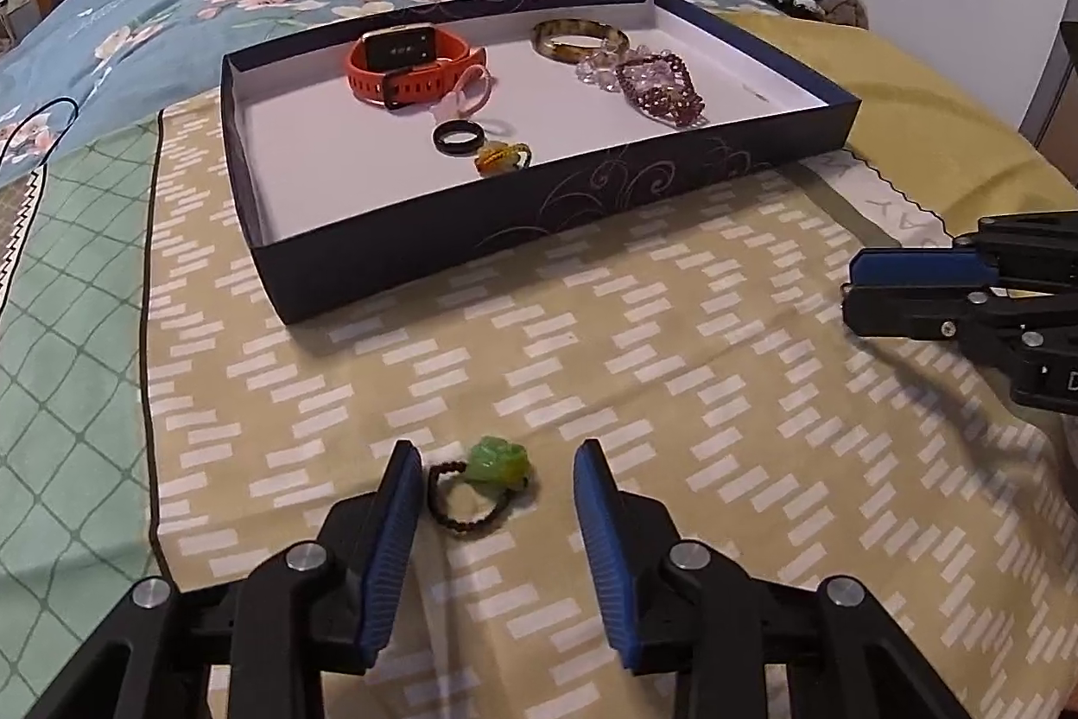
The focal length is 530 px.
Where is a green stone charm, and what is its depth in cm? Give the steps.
Location: (497, 461)
Endpoints: (467, 456), (530, 468)
Size in the image = sqrt((530 - 467)^2 + (468 - 456)^2) = 64 px
Real size: about 1.5 cm
Distance = focal length * real size / size in the image = 530 * 1.5 / 64 = 12.4 cm
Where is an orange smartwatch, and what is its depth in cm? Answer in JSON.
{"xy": [396, 82], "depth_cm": 23.2}
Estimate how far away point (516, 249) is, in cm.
18.1
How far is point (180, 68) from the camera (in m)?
0.414
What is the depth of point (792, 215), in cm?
19.9
